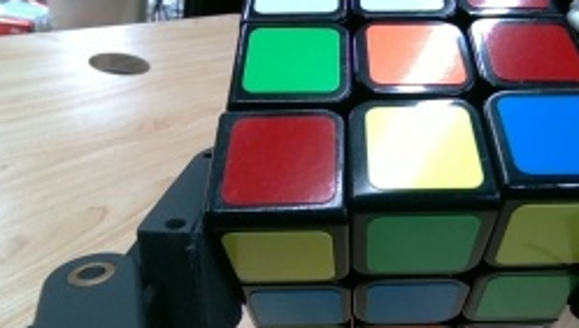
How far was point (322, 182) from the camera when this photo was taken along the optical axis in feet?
0.241

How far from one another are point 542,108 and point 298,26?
4.5cm

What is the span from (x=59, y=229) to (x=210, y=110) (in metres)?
0.173

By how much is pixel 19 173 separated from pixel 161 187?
0.075m

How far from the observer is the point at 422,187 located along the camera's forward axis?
0.223ft

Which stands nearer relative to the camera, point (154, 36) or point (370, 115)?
point (370, 115)

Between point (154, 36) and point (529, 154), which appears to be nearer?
point (529, 154)

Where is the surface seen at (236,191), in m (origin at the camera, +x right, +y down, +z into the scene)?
(-0.008, 0.004, 0.075)

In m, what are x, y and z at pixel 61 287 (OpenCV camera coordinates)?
(-0.030, 0.017, 0.071)

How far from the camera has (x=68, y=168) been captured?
308 mm

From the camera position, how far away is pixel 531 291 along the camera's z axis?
0.082 m

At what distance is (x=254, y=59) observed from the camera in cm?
9.0

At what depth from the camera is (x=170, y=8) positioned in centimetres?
194.9

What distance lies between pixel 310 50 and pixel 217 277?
0.137 feet

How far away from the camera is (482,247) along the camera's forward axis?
7.3 cm

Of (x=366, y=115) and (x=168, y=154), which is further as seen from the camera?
(x=168, y=154)

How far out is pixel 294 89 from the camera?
8.5 centimetres

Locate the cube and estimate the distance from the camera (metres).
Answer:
(417, 154), 0.072 metres
